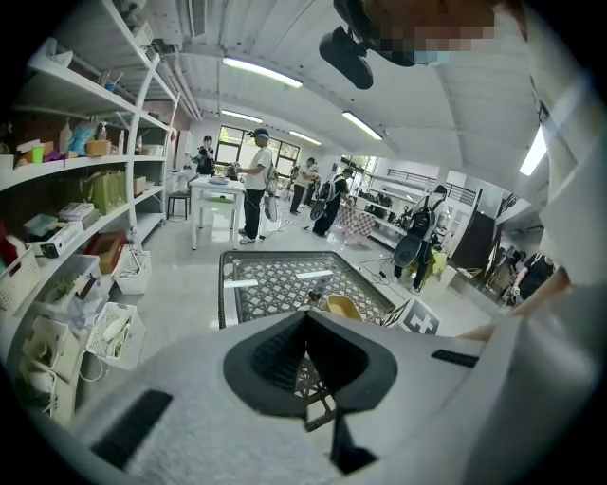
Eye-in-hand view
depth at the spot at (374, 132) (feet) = 7.8
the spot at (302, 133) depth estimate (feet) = 14.2
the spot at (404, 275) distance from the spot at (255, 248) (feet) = 7.9
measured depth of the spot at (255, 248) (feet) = 6.3
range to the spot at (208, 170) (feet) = 9.2
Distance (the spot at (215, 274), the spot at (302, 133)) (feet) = 17.2
